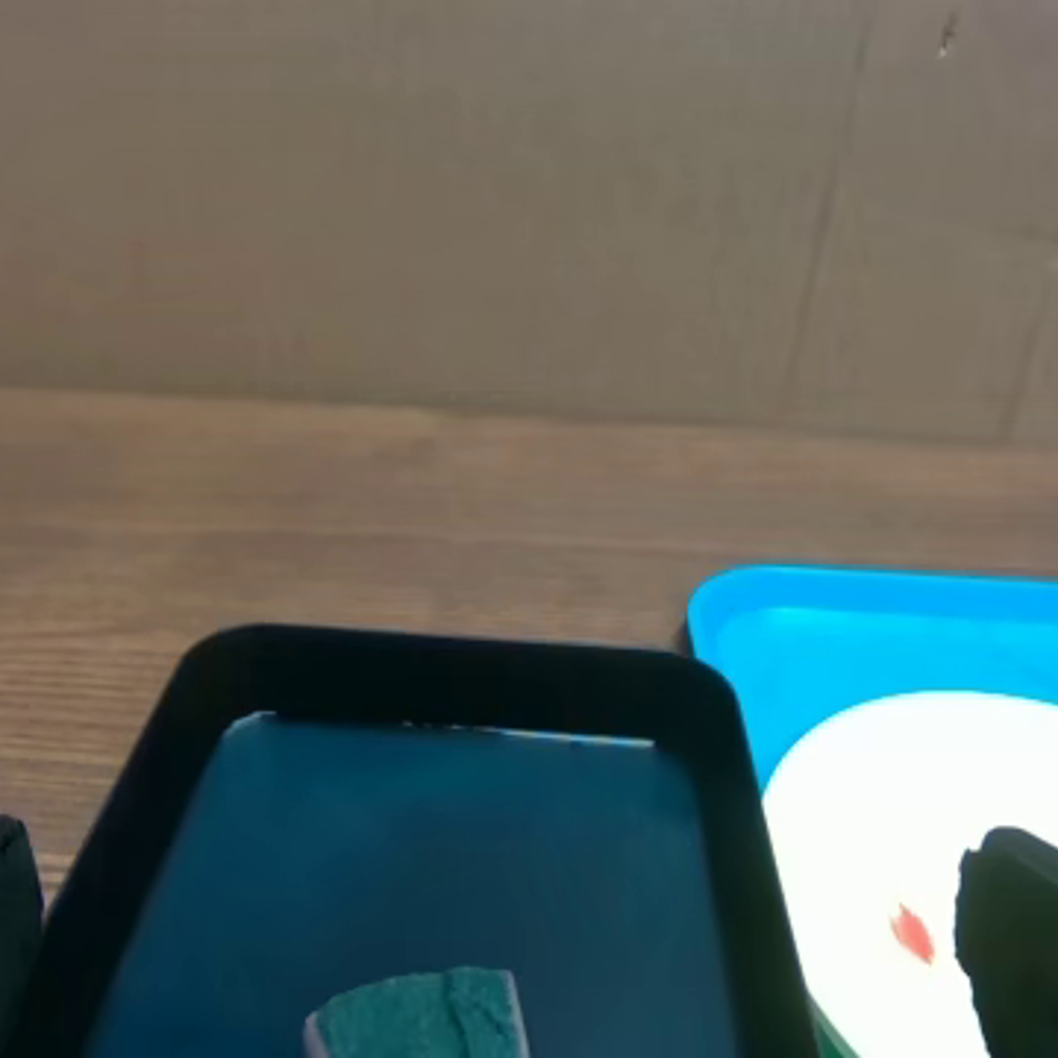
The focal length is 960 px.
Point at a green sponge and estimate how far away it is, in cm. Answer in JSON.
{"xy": [424, 1015], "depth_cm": 22.4}
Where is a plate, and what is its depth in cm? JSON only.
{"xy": [941, 765], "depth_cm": 32.8}
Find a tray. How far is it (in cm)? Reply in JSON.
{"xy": [830, 636], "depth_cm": 41.4}
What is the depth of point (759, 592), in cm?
42.8
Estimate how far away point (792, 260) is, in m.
0.572
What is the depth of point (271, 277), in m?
0.595
